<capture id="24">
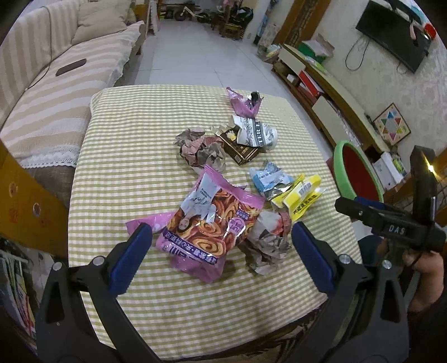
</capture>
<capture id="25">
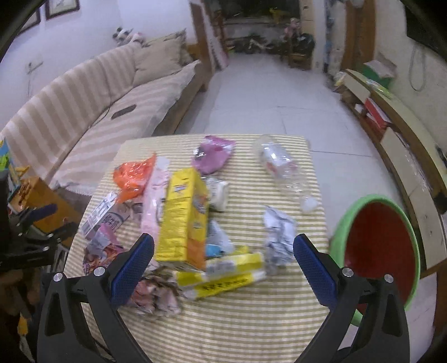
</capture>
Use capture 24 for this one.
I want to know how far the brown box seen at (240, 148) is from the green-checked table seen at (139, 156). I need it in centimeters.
17.1 cm

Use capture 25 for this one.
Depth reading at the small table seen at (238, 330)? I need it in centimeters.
17.9 cm

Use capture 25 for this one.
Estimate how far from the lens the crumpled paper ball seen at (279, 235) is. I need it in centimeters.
20.9 cm

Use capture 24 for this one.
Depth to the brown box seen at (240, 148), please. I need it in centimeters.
29.4 cm

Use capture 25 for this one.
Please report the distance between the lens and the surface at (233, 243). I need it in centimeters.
26.2 cm

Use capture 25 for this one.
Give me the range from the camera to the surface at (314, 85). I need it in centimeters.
171.0 cm

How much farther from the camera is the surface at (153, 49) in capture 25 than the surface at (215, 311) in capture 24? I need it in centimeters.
90.3 cm

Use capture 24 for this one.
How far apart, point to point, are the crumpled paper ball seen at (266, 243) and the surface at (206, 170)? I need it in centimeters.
10.8 cm

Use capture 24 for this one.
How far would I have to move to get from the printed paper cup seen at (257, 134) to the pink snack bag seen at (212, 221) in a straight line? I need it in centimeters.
18.7 cm

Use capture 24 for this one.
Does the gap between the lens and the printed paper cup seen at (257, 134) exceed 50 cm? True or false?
false

